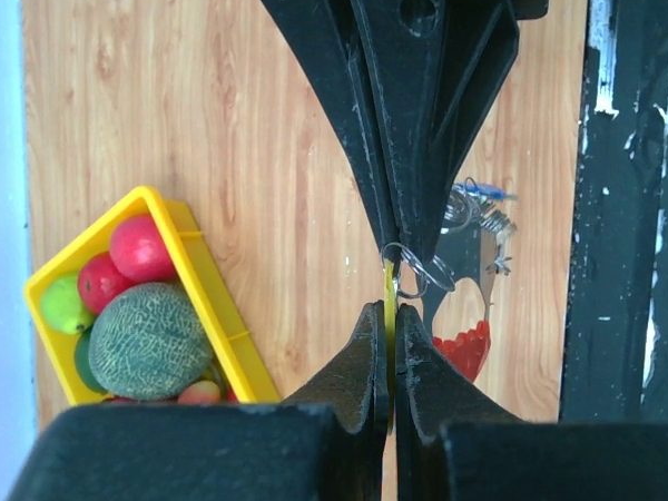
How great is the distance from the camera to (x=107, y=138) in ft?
2.091

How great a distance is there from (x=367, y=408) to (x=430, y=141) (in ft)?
0.262

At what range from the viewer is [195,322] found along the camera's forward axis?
503 millimetres

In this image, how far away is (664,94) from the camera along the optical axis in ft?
1.129

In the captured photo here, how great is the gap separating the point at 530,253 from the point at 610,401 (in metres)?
0.142

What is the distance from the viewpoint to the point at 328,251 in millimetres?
499

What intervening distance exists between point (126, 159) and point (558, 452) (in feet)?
2.176

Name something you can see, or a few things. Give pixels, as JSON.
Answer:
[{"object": "yellow key", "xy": [387, 297]}, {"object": "red tag", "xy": [461, 343]}, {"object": "keyring", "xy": [468, 214]}]

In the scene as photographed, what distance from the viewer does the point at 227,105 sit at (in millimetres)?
547

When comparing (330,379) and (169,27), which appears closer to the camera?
(330,379)

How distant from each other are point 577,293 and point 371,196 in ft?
1.041

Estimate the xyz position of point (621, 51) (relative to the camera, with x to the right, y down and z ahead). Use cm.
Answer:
(22.9, -15.9, 35.8)

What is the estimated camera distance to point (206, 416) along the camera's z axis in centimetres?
3.5

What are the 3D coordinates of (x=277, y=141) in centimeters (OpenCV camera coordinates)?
(-5.7, -11.4, 51.9)

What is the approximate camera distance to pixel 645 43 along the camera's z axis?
0.349 m

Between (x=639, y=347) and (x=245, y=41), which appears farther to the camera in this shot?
(x=245, y=41)

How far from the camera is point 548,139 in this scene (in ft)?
1.283

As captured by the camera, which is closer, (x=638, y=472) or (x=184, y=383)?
(x=638, y=472)
